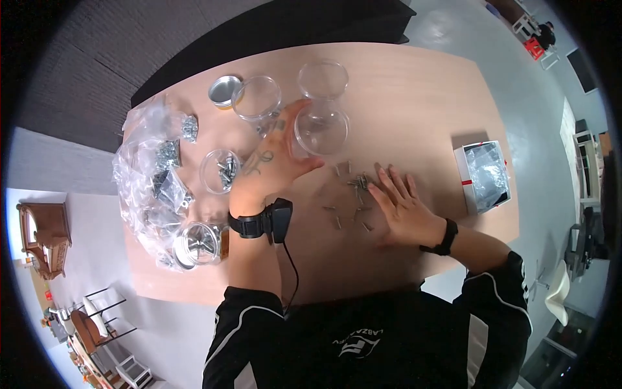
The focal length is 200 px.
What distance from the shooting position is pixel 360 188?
16.17 inches

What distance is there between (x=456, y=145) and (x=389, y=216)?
293 millimetres

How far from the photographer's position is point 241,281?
313 mm

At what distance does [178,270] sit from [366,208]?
0.491 m

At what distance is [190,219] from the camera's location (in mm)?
421

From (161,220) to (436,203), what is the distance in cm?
68.0

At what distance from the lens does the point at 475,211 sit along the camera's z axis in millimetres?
369

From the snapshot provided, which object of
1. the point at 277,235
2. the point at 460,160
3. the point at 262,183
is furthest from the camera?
the point at 460,160

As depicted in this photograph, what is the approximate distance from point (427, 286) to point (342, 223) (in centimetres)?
44.1

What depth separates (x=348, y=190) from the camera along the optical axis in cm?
40.9

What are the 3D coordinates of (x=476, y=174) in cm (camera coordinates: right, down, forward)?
(43.4, -7.1, 39.3)

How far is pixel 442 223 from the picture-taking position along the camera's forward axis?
31.9 centimetres

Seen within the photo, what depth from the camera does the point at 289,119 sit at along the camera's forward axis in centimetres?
26.1

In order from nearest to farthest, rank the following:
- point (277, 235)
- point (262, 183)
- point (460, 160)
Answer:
point (262, 183), point (277, 235), point (460, 160)

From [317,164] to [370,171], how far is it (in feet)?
0.501

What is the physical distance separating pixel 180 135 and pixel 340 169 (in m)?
0.404

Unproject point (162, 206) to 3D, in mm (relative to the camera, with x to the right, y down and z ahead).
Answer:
(-394, 15, 415)

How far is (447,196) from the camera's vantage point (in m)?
0.408

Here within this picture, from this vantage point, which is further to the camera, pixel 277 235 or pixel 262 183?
pixel 277 235

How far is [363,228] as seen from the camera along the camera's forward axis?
0.409 metres

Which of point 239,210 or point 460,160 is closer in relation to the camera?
point 239,210

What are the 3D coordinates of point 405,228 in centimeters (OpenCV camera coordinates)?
(17.8, 5.2, 35.1)
